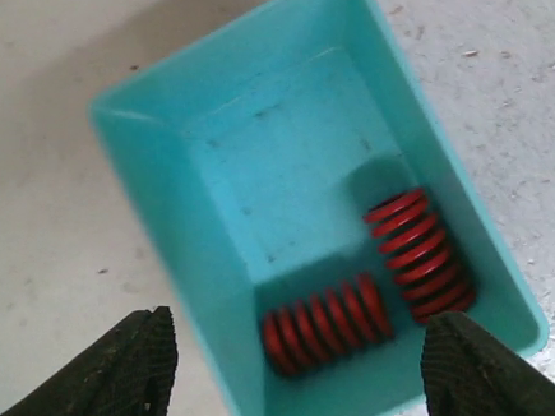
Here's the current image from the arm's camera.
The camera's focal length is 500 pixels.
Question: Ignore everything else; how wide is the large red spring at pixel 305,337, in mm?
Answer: 27 millimetres.

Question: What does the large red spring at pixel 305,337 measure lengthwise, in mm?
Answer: 54 millimetres.

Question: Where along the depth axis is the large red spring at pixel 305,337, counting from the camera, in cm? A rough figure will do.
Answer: 21 centimetres.

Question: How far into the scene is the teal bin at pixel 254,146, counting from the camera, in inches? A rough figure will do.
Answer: 9 inches.

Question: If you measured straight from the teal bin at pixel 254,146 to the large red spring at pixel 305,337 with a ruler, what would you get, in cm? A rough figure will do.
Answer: 9 centimetres.

